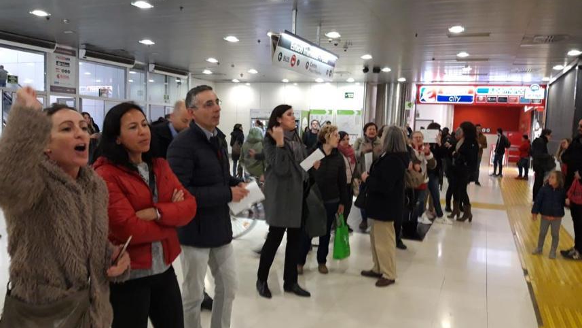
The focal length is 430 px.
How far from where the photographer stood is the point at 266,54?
1137cm

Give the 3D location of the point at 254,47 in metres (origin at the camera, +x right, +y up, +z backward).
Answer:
(-0.89, 2.80, -10.37)

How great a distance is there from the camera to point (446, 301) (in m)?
3.85

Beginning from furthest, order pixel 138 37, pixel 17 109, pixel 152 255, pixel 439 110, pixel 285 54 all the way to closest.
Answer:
pixel 439 110 → pixel 138 37 → pixel 285 54 → pixel 152 255 → pixel 17 109

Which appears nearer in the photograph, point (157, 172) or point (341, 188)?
point (157, 172)

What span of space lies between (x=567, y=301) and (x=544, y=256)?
4.70 feet

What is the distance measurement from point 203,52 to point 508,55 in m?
7.50

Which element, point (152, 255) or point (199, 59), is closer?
point (152, 255)

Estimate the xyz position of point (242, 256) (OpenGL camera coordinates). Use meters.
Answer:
(-0.55, -1.06, -4.92)

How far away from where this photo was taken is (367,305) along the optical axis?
3.67 meters

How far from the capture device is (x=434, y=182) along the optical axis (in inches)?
277

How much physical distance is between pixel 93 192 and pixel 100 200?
4 centimetres

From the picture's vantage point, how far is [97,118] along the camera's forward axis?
495 inches

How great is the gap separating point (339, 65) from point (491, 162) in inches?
422

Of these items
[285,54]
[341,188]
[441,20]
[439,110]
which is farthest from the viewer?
[439,110]

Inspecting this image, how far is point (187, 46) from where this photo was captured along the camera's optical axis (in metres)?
10.4

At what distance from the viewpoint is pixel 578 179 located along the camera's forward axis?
5189 millimetres

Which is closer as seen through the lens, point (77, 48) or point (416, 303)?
point (416, 303)

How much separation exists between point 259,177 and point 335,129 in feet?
4.02

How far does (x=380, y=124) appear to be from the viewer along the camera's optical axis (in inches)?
664

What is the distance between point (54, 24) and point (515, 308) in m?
9.04

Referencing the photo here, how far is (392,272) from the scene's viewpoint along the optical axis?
13.8 feet

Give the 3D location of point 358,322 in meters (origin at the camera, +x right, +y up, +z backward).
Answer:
(0.53, -1.24, -3.35)
